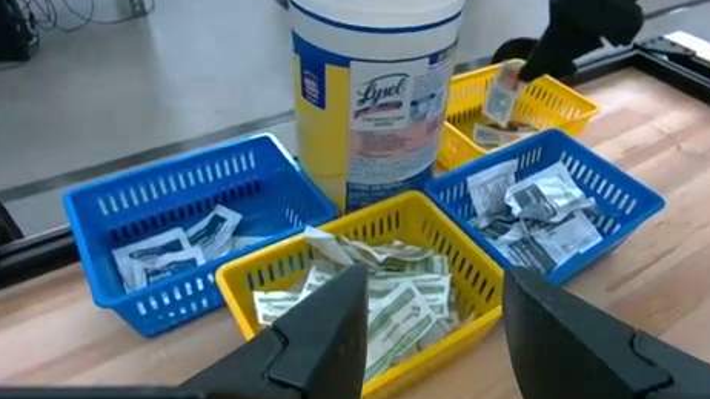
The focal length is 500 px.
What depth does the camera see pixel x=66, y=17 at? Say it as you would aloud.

two hundred seventy-five centimetres

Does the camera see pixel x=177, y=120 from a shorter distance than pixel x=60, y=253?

no

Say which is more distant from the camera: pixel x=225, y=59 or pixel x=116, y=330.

pixel x=225, y=59

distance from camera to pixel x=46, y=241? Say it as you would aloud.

thirty-seven centimetres

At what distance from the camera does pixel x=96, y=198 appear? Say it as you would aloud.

thirty-six centimetres

